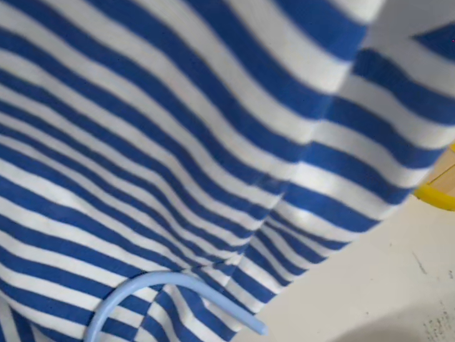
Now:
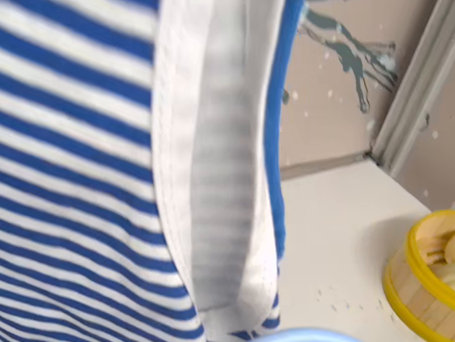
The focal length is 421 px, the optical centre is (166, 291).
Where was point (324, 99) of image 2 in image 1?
out of view
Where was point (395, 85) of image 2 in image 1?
out of view
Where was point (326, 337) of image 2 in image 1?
moved
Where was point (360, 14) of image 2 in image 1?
out of view
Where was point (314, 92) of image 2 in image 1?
out of view
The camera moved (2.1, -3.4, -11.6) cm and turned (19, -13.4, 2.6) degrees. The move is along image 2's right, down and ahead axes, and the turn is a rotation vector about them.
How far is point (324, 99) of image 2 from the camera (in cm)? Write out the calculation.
Match in image 1: out of view, so can't triangulate
Estimated depth ≈ 66.0 cm
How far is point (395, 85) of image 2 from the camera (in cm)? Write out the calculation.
Match in image 1: out of view, so can't triangulate
Estimated depth ≈ 69.1 cm
